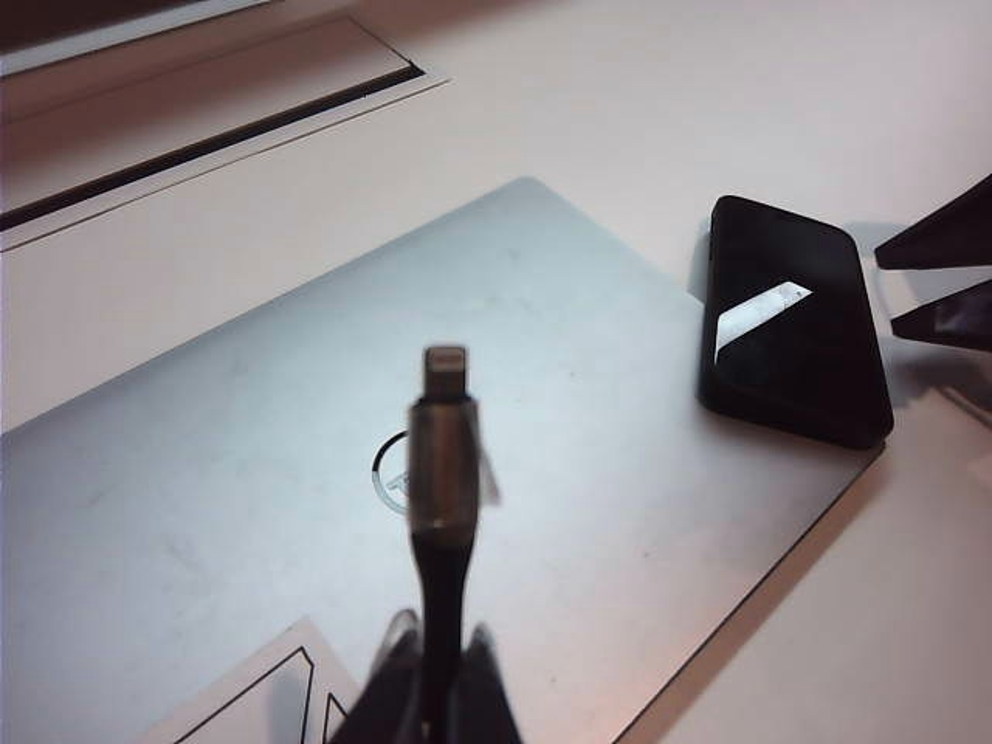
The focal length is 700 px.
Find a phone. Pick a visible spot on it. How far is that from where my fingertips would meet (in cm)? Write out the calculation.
Where the fingertips would meet: pixel (440, 656), depth ≈ 9.5 cm
Phone: pixel (791, 320), depth ≈ 33.4 cm
Forward = object depth − fingertip depth = 33.4 − 9.5 = 23.9 cm
Right of the fingertips ≈ 14.3 cm
Down from the fingertips ≈ -6.3 cm
Total distance = √(forward² + right² + down²) = √(23.9² + 14.3² + (-6.3)²) = 28.6 cm
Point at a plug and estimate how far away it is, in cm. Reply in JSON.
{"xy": [445, 374], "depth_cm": 9.3}
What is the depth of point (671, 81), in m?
0.51
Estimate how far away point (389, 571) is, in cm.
24.9
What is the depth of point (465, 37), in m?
0.52
